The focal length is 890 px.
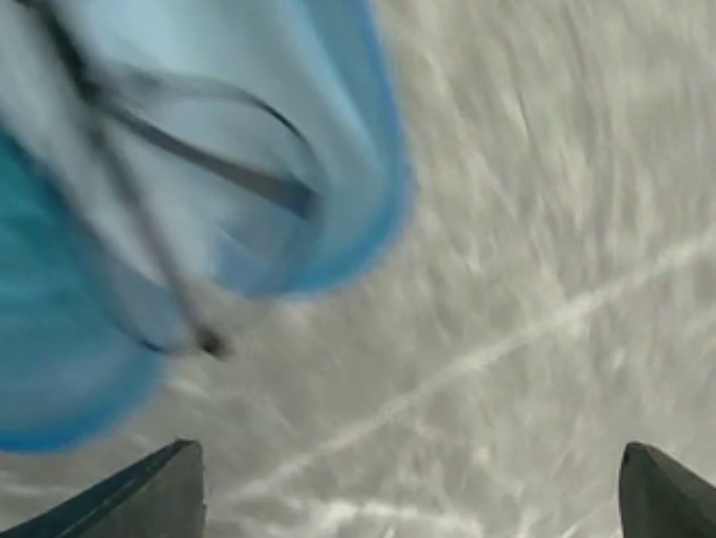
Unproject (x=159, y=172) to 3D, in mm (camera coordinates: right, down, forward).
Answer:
(-39, -18, 183)

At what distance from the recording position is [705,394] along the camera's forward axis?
412 millimetres

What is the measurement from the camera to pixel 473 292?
282mm

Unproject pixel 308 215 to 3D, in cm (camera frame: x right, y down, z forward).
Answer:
(-1.0, -1.1, 19.8)

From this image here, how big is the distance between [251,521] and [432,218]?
0.102 meters

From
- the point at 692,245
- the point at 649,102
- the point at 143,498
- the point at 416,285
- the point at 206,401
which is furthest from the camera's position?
the point at 692,245

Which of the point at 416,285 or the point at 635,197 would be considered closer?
the point at 416,285

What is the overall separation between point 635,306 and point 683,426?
0.099m

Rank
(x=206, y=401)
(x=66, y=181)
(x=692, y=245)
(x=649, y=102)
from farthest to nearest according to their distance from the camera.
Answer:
1. (x=692, y=245)
2. (x=649, y=102)
3. (x=206, y=401)
4. (x=66, y=181)

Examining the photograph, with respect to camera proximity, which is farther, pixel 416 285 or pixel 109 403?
pixel 416 285

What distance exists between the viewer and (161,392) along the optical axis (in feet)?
0.726

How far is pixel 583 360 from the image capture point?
0.336 m

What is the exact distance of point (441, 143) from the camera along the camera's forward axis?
0.833 feet

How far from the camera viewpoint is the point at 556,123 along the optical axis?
28.1cm

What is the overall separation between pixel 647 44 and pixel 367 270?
12.8 cm

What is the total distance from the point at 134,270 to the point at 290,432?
7.8 centimetres

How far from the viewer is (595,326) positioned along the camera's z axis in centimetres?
33.3

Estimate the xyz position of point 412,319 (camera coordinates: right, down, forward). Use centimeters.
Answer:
(1.7, 1.6, 26.9)

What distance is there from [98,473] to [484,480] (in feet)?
0.502

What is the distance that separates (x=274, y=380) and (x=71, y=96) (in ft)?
0.330

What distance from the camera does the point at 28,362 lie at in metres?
0.197

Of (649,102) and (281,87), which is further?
(649,102)

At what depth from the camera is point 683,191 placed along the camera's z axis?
1.114 feet
